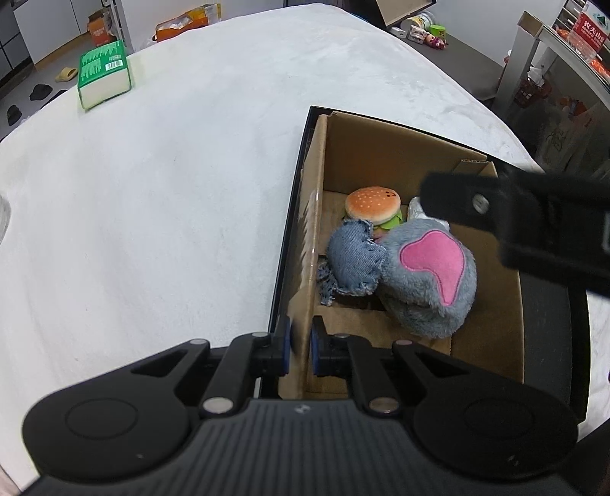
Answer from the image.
I want to know how far the spot at pixel (179, 200) is from the spot at pixel (275, 346).
[1] 205 mm
[2] 128 mm
Answer: [1] 205 mm
Let me know the depth of the spot at pixel (124, 197).
[1] 63 mm
[2] 250 mm
[3] 126 mm
Answer: [2] 250 mm
how far away is the spot at pixel (179, 200) from the camera in this shot
[1] 162 mm
[2] 104 mm
[3] 251 mm
Answer: [3] 251 mm
between the spot at pixel (275, 39) and the spot at pixel (137, 340) which is further from camera
[1] the spot at pixel (275, 39)
[2] the spot at pixel (137, 340)
Answer: [1] the spot at pixel (275, 39)
How far apart are the spot at pixel (124, 197) and the spot at pixel (275, 39) in real space, point to point?
[1] 971 mm
[2] 605 mm
[3] 377 mm
Answer: [3] 377 mm
hey which is further back, the spot at pixel (275, 346) or the spot at pixel (474, 123)
[1] the spot at pixel (275, 346)
[2] the spot at pixel (474, 123)
Answer: [2] the spot at pixel (474, 123)
Say the depth of the spot at pixel (384, 396).
[1] 30 mm
[2] 60 mm
Answer: [2] 60 mm
